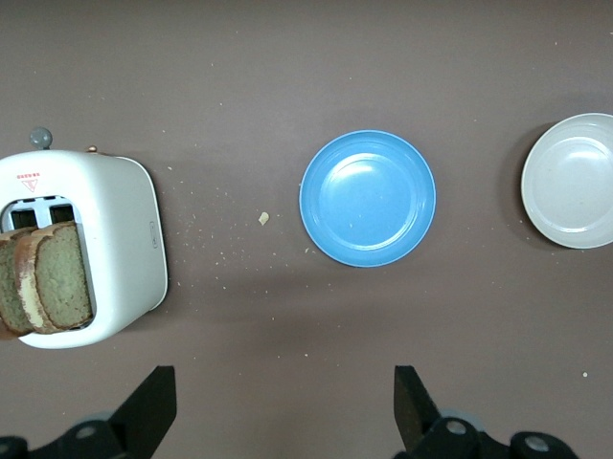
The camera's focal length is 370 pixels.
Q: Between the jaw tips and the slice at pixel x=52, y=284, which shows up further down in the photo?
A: In the photo, the jaw tips appear further down.
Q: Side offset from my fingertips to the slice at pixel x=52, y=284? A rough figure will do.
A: About 24 centimeters to the left.
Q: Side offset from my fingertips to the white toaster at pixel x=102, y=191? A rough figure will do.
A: About 22 centimeters to the left.
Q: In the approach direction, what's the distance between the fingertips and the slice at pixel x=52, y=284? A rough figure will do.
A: Around 20 centimeters forward.
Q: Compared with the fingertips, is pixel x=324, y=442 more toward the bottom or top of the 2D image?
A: Pixel x=324, y=442 is closer to the bottom edge than the fingertips.
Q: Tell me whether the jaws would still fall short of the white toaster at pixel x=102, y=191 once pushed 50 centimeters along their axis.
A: no
